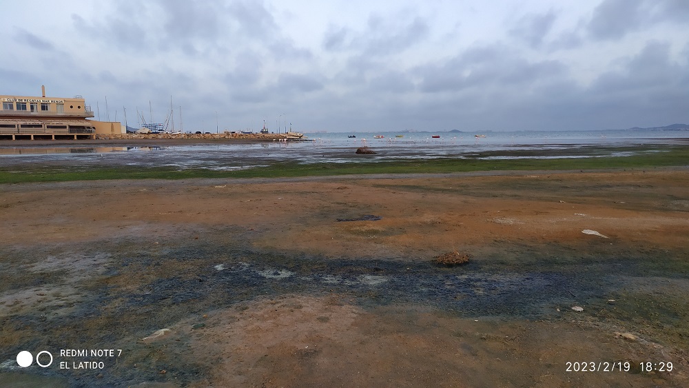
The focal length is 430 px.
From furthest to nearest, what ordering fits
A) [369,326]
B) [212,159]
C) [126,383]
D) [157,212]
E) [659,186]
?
1. [212,159]
2. [659,186]
3. [157,212]
4. [369,326]
5. [126,383]

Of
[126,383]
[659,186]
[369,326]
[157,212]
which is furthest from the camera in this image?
[659,186]

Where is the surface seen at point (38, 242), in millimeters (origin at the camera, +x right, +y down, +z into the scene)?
(-6057, 968, 8477)

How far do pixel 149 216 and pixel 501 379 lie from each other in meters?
10.0

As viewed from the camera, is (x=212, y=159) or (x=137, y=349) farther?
(x=212, y=159)

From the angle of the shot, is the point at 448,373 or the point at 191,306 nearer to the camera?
the point at 448,373

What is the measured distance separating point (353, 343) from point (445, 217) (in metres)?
7.07

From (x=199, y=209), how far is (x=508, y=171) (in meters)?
17.5

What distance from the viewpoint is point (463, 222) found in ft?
33.7

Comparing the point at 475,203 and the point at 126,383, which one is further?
the point at 475,203

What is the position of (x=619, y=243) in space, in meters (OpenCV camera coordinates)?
(5.39, 0.97, 8.40)

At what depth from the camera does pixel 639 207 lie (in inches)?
482

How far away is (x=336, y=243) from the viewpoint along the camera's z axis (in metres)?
8.53

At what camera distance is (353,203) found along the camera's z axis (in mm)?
13195

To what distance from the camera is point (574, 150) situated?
4925cm

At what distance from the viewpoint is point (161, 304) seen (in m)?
5.50

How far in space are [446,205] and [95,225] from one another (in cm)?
934

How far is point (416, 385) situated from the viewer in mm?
3684

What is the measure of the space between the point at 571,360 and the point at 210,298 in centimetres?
428

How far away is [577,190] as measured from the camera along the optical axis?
1595 cm

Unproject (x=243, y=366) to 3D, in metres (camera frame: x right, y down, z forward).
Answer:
(-0.94, 1.60, 3.97)

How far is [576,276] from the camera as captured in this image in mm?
6637

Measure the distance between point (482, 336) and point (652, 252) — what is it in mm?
5240
